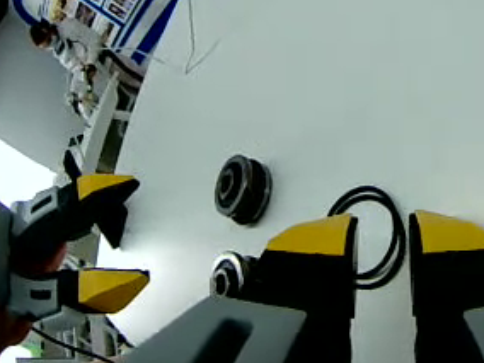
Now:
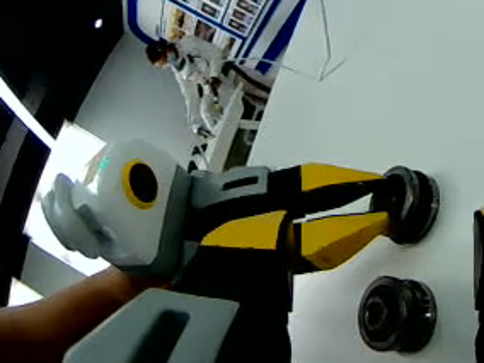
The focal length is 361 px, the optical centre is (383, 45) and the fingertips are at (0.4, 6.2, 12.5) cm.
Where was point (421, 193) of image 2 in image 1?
[254, 180]
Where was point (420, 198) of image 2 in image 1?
[253, 184]
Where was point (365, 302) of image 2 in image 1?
[214, 273]
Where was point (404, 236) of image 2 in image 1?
[242, 216]
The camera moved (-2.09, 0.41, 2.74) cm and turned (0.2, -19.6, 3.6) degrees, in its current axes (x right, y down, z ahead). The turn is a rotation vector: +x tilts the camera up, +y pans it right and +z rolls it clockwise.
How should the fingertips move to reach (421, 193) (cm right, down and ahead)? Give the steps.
Match in image 1: (254, 180)
Lens distortion: too large to triangulate
Estimated depth: about 17.8 cm
Right of the camera: about 2.0 cm
Down from the camera: about 7.8 cm
Offset = (right, down, depth) - fingertips = (2.0, 7.8, 17.8) - (0.4, 6.2, 12.5) = (1.6, 1.6, 5.3) cm
Between the fingers? no
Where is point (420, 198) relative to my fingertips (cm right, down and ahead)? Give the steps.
Match in image 1: (253, 184)
Lens distortion: too large to triangulate
Estimated depth: about 17.6 cm
Right of the camera: about 1.9 cm
Down from the camera: about 8.0 cm
Offset = (right, down, depth) - fingertips = (1.9, 8.0, 17.6) - (0.4, 6.2, 12.5) = (1.5, 1.8, 5.1) cm
Between the fingers? no
